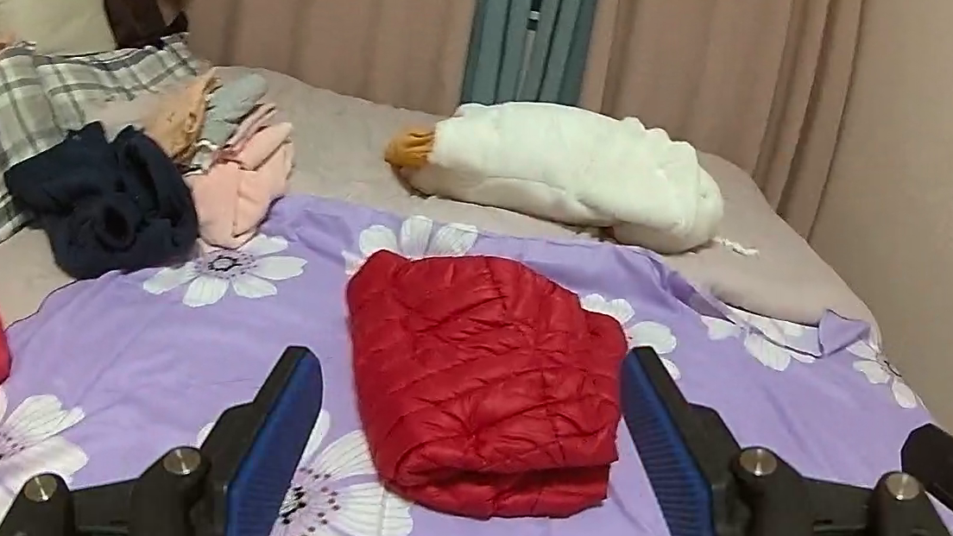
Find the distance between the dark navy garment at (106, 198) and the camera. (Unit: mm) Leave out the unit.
619
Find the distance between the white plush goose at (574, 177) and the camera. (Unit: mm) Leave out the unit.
841
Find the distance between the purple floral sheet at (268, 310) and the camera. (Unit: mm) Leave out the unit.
639
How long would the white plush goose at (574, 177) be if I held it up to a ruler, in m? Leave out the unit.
0.560
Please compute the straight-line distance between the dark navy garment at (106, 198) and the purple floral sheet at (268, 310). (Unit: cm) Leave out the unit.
29.7
